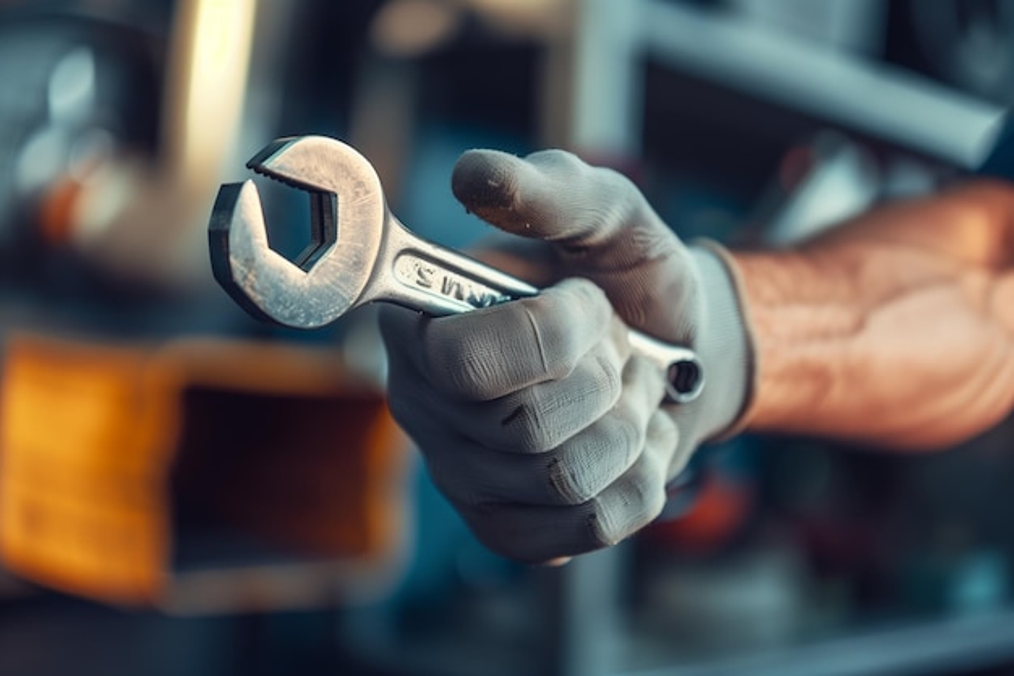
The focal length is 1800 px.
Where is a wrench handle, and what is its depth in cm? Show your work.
Pixel: (488, 287)
Endpoints: (391, 258), (702, 378)
Size in the image = √((702 − 391)² + (378 − 258)²) = 333 px
True size ≈ 10.0 cm
Depth = focal length × true size / size in the image = 1800 × 10.0 / 333 = 54.1 cm
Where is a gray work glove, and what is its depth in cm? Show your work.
Pixel: (566, 362)
Endpoints: (524, 560), (608, 171)
Size in the image = √((608 − 524)² + (560 − 171)²) = 398 px
True size ≈ 12.5 cm
Depth = focal length × true size / size in the image = 1800 × 12.5 / 398 = 56.5 cm
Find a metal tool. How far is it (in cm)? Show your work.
Pixel: (365, 253)
Endpoints: (214, 205), (700, 370)
Size in the image = √((700 − 214)² + (370 − 205)²) = 513 px
True size ≈ 14.7 cm
Depth = focal length × true size / size in the image = 1800 × 14.7 / 513 = 51.6 cm
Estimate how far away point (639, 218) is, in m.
0.583
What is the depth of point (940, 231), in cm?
82.6
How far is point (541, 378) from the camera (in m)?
0.542
